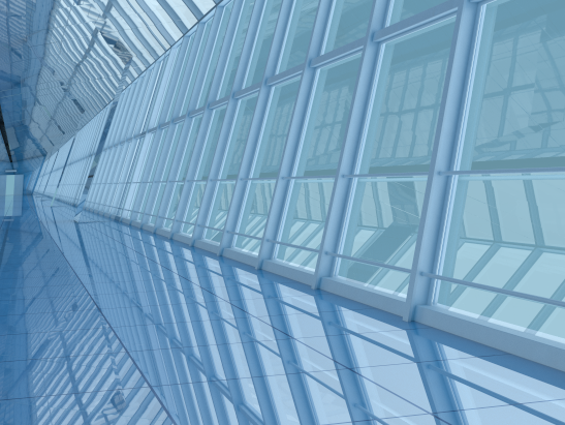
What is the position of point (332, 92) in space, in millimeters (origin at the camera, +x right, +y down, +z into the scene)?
(1594, -3661, 28503)

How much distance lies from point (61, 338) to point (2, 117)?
109 feet

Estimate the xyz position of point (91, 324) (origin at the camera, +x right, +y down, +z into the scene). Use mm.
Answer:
(-1338, 726, 6740)

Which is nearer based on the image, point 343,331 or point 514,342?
point 514,342

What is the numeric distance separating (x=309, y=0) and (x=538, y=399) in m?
27.1

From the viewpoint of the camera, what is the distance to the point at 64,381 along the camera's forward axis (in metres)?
4.91

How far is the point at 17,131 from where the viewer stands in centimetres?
4737

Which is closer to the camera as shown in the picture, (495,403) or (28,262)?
(495,403)

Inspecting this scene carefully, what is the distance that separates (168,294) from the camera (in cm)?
832

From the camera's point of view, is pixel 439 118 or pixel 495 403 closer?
pixel 495 403

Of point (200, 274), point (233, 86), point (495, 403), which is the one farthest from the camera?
point (233, 86)

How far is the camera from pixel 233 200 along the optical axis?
482 inches

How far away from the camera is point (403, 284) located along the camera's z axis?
104 feet

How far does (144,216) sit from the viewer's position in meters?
19.9

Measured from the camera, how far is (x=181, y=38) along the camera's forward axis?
73.6 feet

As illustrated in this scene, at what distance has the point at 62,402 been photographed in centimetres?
445

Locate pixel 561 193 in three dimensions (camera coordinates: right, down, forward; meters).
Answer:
(11.99, -0.84, 39.85)

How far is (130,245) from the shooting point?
48.1 ft

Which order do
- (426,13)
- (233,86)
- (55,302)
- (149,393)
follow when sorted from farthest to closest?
(233,86)
(55,302)
(426,13)
(149,393)

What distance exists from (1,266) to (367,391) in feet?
26.6

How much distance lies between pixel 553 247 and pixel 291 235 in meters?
17.5

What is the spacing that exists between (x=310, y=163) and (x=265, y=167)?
1858 millimetres

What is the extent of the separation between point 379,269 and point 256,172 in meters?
6.92
